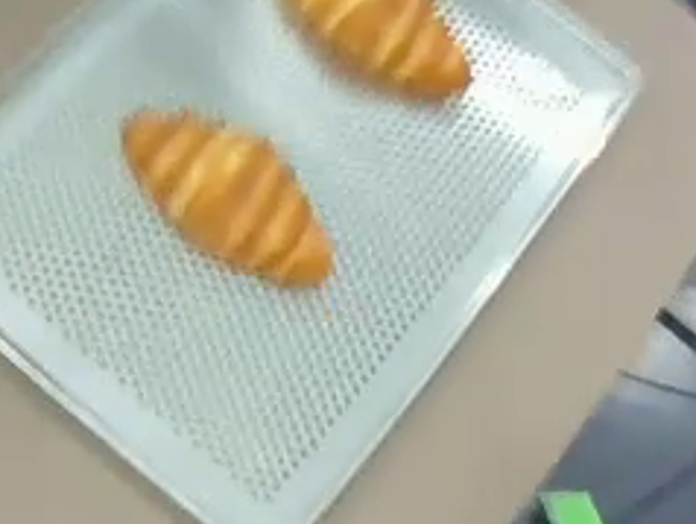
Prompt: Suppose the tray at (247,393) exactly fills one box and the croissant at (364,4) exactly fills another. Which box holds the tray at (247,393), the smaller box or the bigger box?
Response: the bigger box

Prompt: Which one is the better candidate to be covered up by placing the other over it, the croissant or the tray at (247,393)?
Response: the croissant

